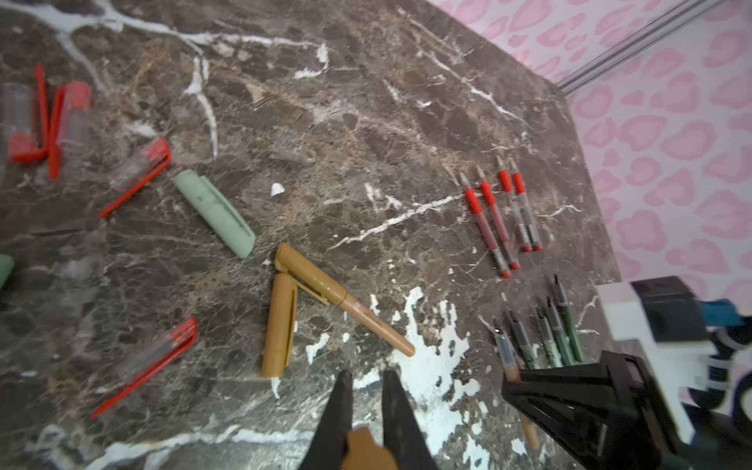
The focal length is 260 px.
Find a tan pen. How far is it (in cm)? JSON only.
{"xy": [291, 261], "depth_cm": 17.8}
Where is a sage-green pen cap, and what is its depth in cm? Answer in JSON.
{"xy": [197, 188], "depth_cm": 15.7}
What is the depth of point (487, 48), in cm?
46.4
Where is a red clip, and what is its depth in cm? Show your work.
Pixel: (150, 160)
Edge pixels: (121, 165), (140, 188)
Size in pixels = sqrt((140 - 121)^2 + (188 - 165)^2) = 30 px
Actual size: about 1.6 cm
Distance = focal length * actual size / size in pixels = 260 * 1.6 / 30 = 13.9 cm
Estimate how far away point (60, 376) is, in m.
0.120
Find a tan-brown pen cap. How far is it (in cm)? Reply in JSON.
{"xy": [280, 325], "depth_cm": 16.6}
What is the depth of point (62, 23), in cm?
14.9
